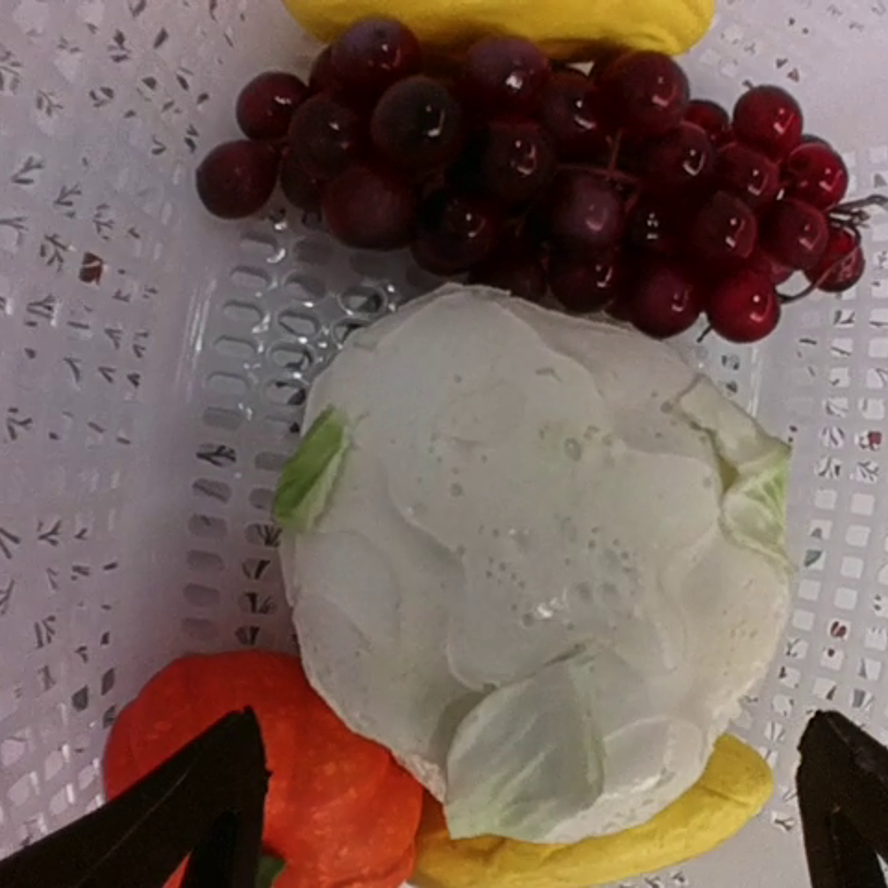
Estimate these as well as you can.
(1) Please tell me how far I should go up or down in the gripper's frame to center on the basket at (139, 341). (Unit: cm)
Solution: Up by 4.7 centimetres
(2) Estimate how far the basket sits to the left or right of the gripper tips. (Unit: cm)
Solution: Left by 10.6 centimetres
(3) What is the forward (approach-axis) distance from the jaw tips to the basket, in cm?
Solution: About 8.0 centimetres
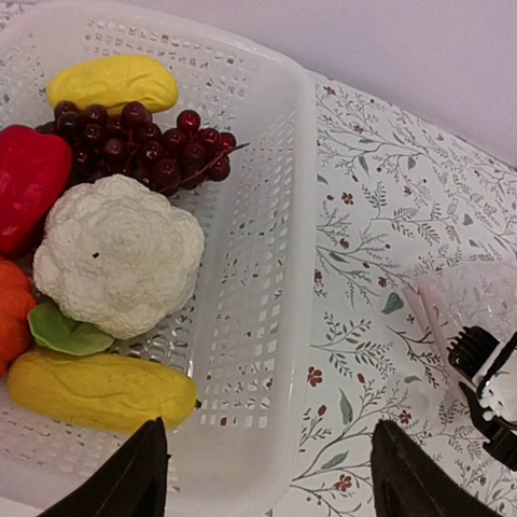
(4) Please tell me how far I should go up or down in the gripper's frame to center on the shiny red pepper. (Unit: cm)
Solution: Up by 5.0 centimetres
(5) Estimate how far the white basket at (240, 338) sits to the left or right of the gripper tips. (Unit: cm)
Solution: Left by 1.8 centimetres
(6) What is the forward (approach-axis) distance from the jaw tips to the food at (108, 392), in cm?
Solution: About 6.8 centimetres
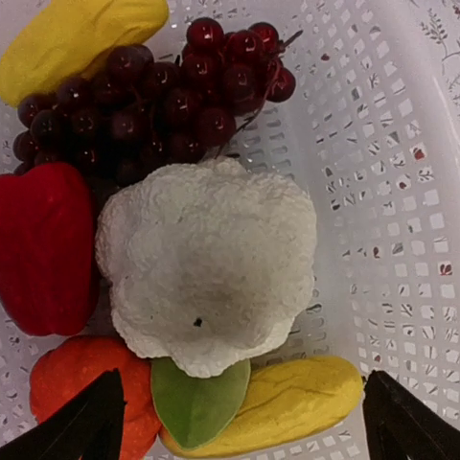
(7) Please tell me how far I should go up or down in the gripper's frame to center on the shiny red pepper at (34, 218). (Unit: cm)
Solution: Up by 3.5 centimetres
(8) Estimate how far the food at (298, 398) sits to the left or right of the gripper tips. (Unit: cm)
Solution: Right by 2.7 centimetres
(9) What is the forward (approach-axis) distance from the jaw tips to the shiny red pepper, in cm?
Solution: About 5.5 centimetres
